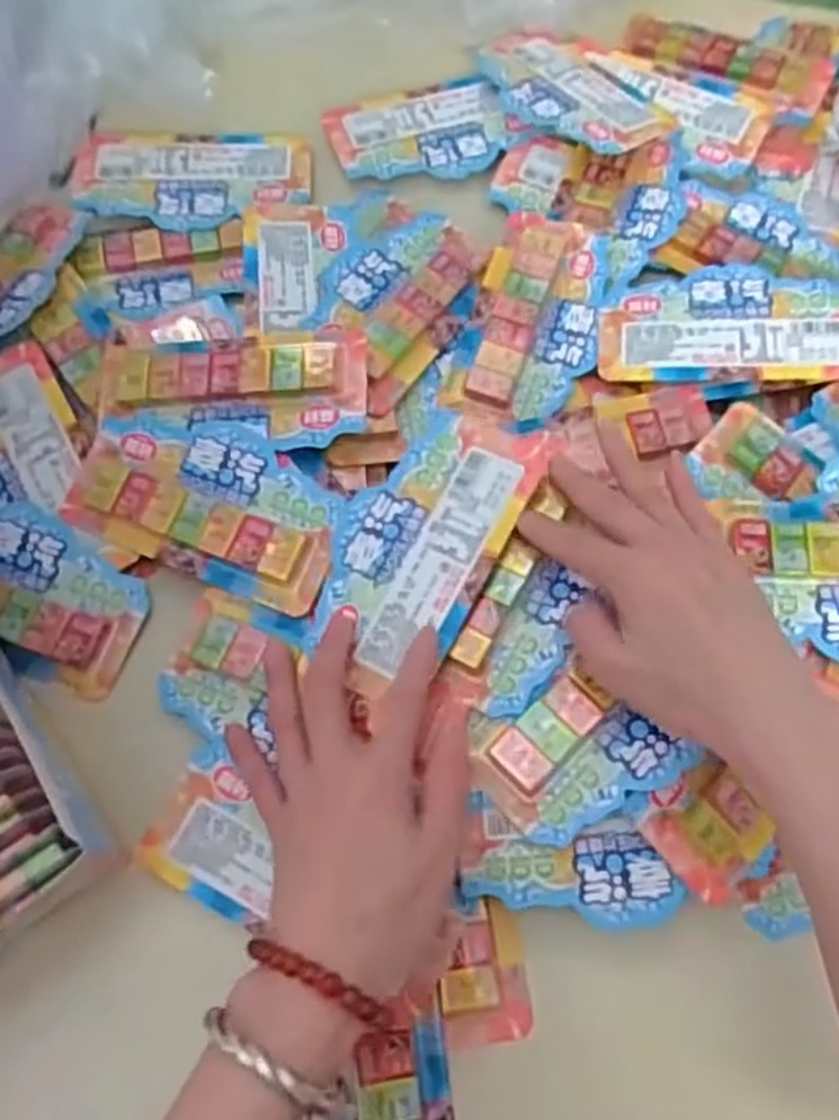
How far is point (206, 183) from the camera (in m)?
0.552
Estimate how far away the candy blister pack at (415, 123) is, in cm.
57.8
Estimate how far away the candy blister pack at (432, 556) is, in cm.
43.3
